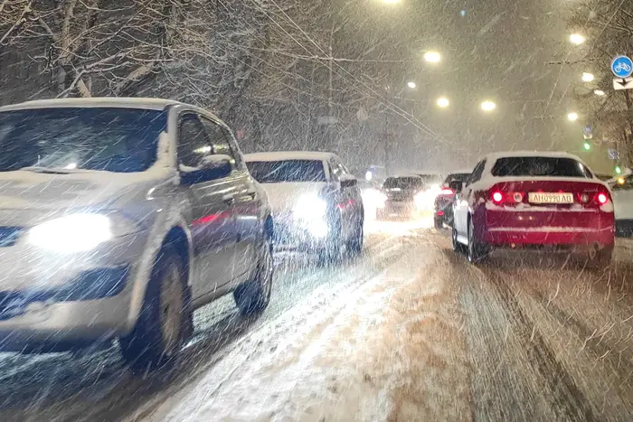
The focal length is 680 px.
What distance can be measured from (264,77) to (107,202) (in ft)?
77.0

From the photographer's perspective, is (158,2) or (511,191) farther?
(158,2)

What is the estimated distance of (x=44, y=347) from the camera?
3.83m

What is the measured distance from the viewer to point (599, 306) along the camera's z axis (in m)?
6.64

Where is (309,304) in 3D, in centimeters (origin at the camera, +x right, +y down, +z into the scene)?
(-7, 92, 665)

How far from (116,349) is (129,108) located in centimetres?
187

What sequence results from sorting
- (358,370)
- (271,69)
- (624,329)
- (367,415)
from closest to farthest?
(367,415)
(358,370)
(624,329)
(271,69)

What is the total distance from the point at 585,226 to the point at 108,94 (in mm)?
15551

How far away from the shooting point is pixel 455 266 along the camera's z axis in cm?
988

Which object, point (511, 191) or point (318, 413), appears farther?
point (511, 191)

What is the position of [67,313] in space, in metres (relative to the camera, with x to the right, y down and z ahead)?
(-1.38, 0.57, 3.75)

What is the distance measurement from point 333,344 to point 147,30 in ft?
48.2

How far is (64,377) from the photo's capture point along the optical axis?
4.41 m

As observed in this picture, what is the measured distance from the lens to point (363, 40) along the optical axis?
102ft

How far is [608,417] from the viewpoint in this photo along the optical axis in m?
3.59

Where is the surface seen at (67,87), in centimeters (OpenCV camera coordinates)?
(-592, -294, 1611)

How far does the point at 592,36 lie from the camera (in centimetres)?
2752

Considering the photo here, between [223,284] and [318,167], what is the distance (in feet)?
18.8

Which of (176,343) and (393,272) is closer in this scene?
(176,343)

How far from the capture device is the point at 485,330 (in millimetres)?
5598

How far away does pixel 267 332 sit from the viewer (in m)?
5.48

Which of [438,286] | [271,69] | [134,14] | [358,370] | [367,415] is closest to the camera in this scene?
[367,415]

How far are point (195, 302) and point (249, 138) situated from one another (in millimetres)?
27835
